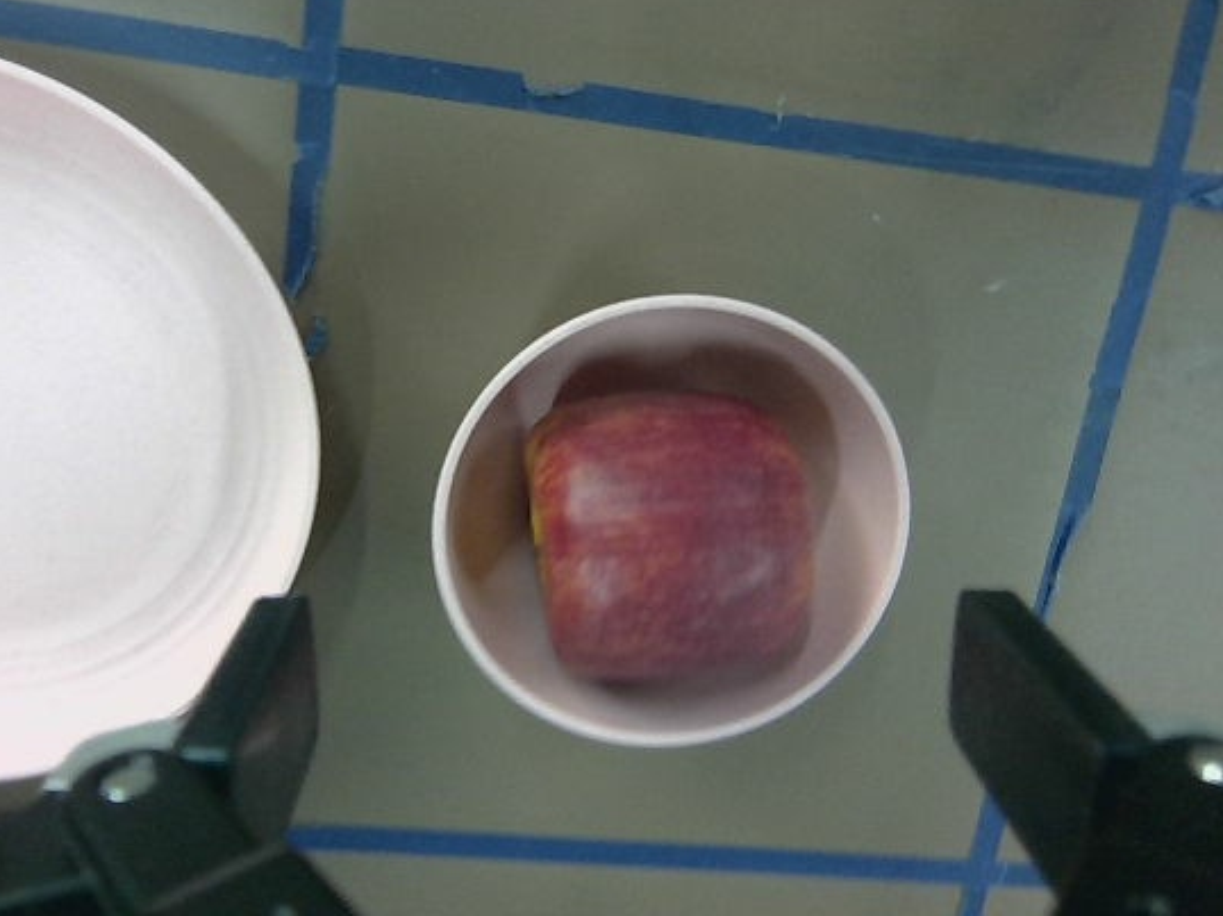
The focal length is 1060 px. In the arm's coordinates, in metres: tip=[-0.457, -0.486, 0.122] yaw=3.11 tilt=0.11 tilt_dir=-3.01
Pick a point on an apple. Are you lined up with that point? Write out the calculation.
Apple: pixel (667, 496)
Spot straight below the gripper: (568, 458)
Gap right in the picture ≈ 0.022 m
Gap up in the picture ≈ -0.007 m
Picture right, in the arm's axes = (cos(yaw), sin(yaw)) = (cos(3.11), sin(3.11)) = (-1.000, 0.032)
Picture up, in the arm's axes = (-sin(yaw), cos(yaw)) = (-0.032, -1.000)
Move = gap right × picture right + gap up × picture up = 0.022 × (-1.000, 0.032) + (-0.007) × (-0.032, -1.000) = (-0.022, 0.008) m
Goal = tip + move = (-0.457, -0.486) + (-0.022, 0.008) = (-0.479, -0.478) m
Length of the move = √((-0.022)² + 0.008²) = 0.023 m
Lined up (within 0.02 m)? 0.023 ≥ 0.02, so no
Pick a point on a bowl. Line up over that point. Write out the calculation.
Bowl: pixel (658, 342)
Spot straight below the gripper: (568, 458)
Gap right in the picture ≈ 0.027 m
Gap up in the picture ≈ 0.022 m
Picture right, in the arm's axes = (cos(yaw), sin(yaw)) = (cos(3.11), sin(3.11)) = (-1.000, 0.032)
Picture up, in the arm's axes = (-sin(yaw), cos(yaw)) = (-0.032, -1.000)
Move = gap right × picture right + gap up × picture up = 0.027 × (-1.000, 0.032) + 0.022 × (-0.032, -1.000) = (-0.028, -0.021) m
Goal = tip + move = (-0.457, -0.486) + (-0.028, -0.021) = (-0.485, -0.507) m
Length of the move = √((-0.028)² + (-0.021)²) = 0.035 m
Lined up already (within 0.02 m)? 0.035 ≥ 0.02, so no
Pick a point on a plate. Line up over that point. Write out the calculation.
Plate: pixel (62, 410)
Spot straight below the gripper: (568, 458)
Gap right in the picture ≈ -0.132 m
Gap up in the picture ≈ 0.005 m
Picture right, in the arm's axes = (cos(yaw), sin(yaw)) = (cos(3.11), sin(3.11)) = (-1.000, 0.032)
Picture up, in the arm's axes = (-sin(yaw), cos(yaw)) = (-0.032, -1.000)
Move = gap right × picture right + gap up × picture up = -0.132 × (-1.000, 0.032) + 0.005 × (-0.032, -1.000) = (0.132, -0.009) m
Goal = tip + move = (-0.457, -0.486) + (0.132, -0.009) = (-0.325, -0.495) m
Length of the move = √(0.132² + (-0.009)²) = 0.132 m
Lined up already (within 0.02 m)? 0.132 ≥ 0.02, so no
